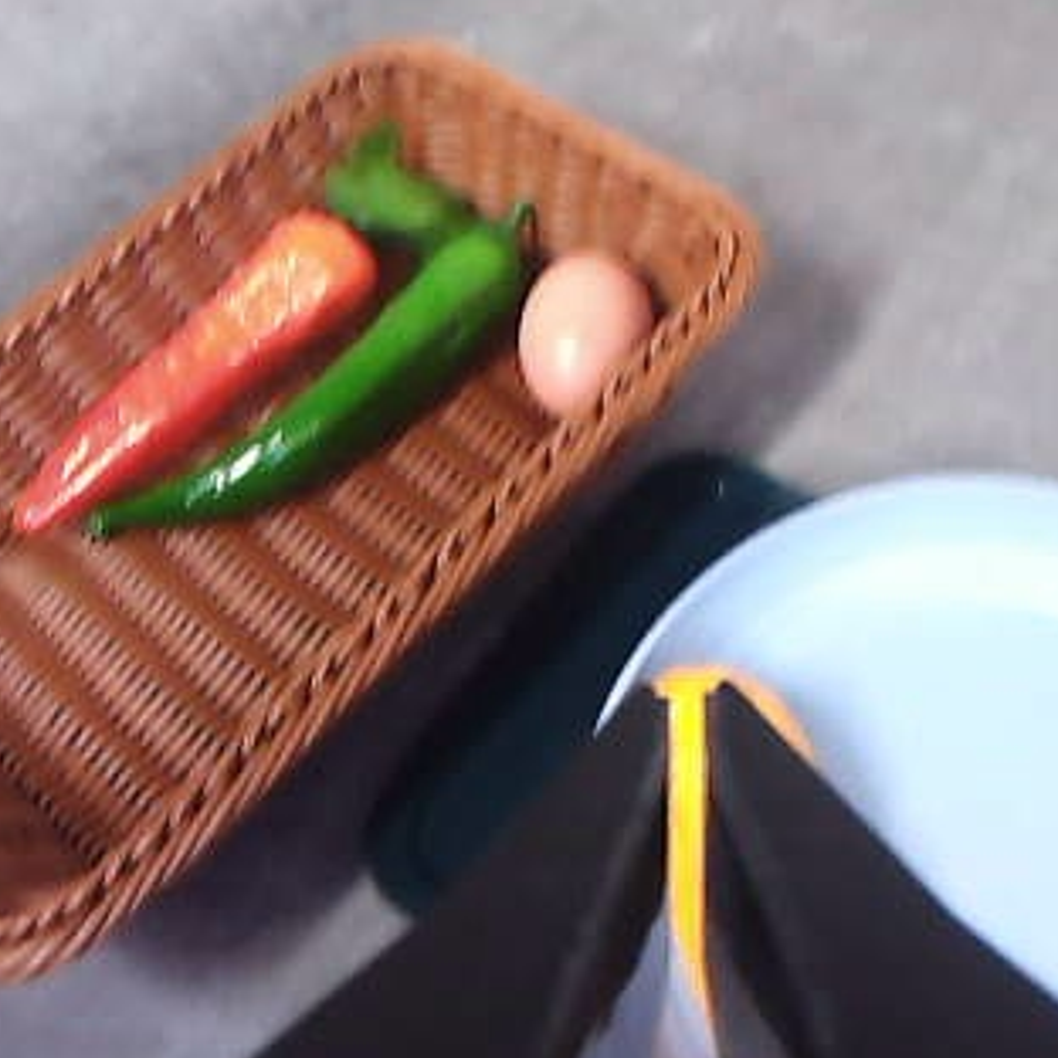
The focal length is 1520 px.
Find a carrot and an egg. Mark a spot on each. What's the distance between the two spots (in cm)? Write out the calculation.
Carrot: at (201, 367), depth: about 49.0 cm
Egg: at (584, 330), depth: about 45.9 cm
Offset in the image plane: about 12.5 cm
Depth offset = 49.0 - 45.9 = 3.1 cm
Total distance = sqrt(offset in the image plane^2 + depth offset^2) = sqrt(12.5^2 + 3.1^2) = 12.9 cm
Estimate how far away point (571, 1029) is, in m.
0.075
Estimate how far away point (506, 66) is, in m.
0.637
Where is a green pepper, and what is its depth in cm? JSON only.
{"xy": [330, 381], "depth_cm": 47.5}
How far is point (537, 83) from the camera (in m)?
0.626
